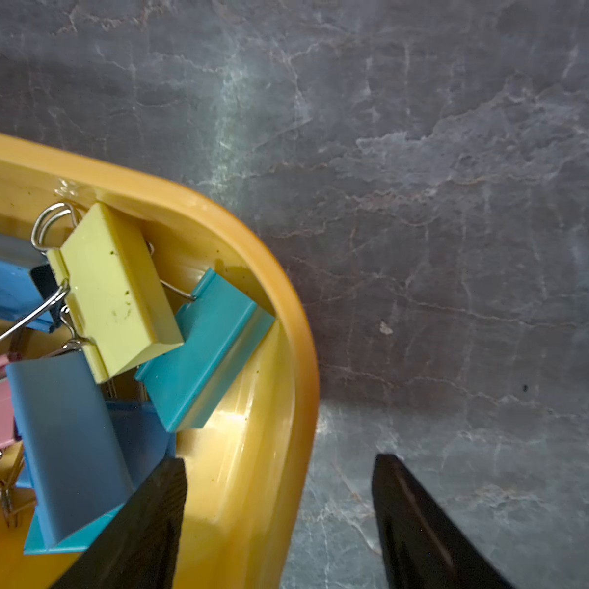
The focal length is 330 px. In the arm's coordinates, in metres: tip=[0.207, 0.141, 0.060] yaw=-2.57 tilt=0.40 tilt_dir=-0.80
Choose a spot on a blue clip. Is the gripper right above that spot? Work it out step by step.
Blue clip: pixel (223, 324)
Going straight down, the gripper lands at: (276, 479)
Offset right in the picture ≈ -0.021 m
Offset up in the picture ≈ 0.037 m
Picture right, in the arm's axes = (cos(yaw), sin(yaw)) = (cos(-2.57), sin(-2.57)) = (-0.841, -0.541)
Picture up, in the arm's axes = (-sin(yaw), cos(yaw)) = (0.541, -0.841)
Move = offset right × picture right + offset up × picture up = -0.021 × (-0.841, -0.541) + 0.037 × (0.541, -0.841) = (0.038, -0.020) m
Goal = tip + move = (0.207, 0.141) + (0.038, -0.020) = (0.245, 0.121) m
Length of the move = √(0.038² + (-0.020)²) = 0.043 m
Lined up (within 0.02 m)? 0.043 ≥ 0.02, so no
